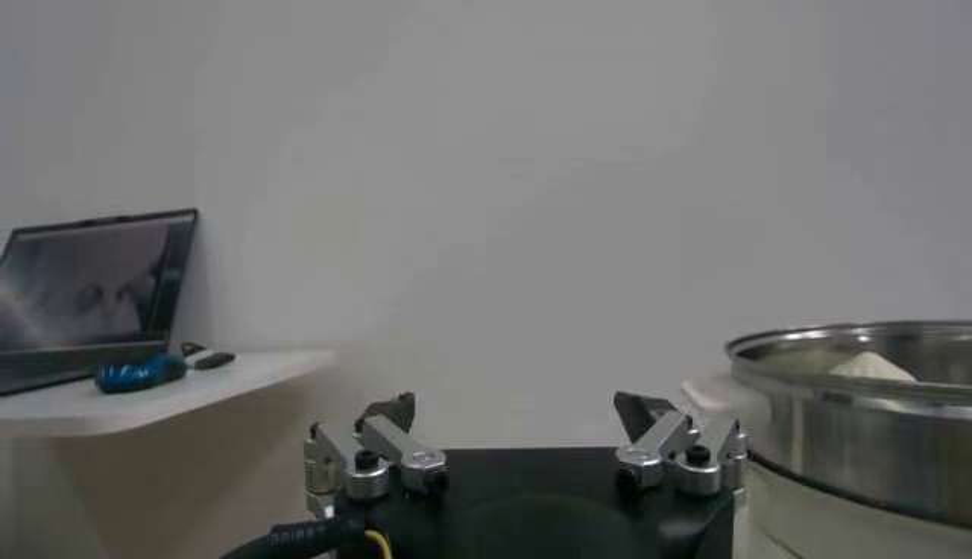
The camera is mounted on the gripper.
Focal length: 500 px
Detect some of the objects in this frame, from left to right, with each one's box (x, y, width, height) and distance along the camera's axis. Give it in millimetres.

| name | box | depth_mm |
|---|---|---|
| black laptop | [0, 210, 197, 185] | 753 |
| blue computer mouse | [94, 354, 93, 39] | 485 |
| small black plastic object | [181, 342, 54, 29] | 633 |
| stainless steel steamer pot | [726, 322, 246, 205] | 263 |

